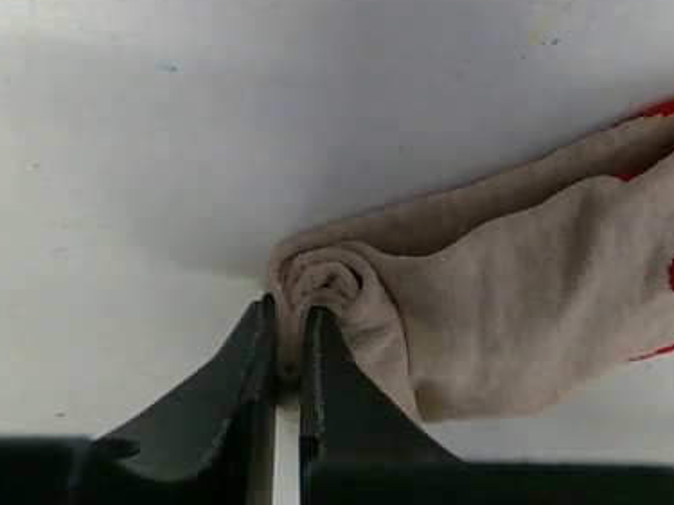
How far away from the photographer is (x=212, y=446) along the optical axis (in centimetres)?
7.6

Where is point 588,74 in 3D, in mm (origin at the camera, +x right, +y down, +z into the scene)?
(48, -34, 134)

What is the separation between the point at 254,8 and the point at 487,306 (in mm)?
82

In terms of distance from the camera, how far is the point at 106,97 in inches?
4.63

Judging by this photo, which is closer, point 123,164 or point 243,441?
point 243,441

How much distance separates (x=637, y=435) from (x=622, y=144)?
0.490 feet

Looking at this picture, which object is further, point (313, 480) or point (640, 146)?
point (640, 146)

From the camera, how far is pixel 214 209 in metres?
0.14

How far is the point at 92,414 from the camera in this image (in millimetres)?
182

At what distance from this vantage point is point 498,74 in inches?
5.10

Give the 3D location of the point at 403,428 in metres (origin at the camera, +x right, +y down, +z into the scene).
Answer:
(0.008, 0.021, 0.084)

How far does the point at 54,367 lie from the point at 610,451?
19.7 centimetres

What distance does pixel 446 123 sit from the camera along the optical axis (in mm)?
135

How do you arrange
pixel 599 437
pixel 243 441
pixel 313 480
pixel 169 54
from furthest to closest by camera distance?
pixel 599 437, pixel 169 54, pixel 243 441, pixel 313 480

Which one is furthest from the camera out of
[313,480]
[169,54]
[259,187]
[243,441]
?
[259,187]

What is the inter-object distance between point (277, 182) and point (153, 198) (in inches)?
0.95

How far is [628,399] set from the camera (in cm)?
23.3

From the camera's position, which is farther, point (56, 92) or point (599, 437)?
point (599, 437)

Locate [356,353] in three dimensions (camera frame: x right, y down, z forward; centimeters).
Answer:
(0.4, 2.2, 15.3)

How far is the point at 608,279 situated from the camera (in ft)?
0.52

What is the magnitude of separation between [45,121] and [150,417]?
60mm

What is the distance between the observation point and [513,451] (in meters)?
0.24

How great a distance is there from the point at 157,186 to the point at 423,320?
65 mm
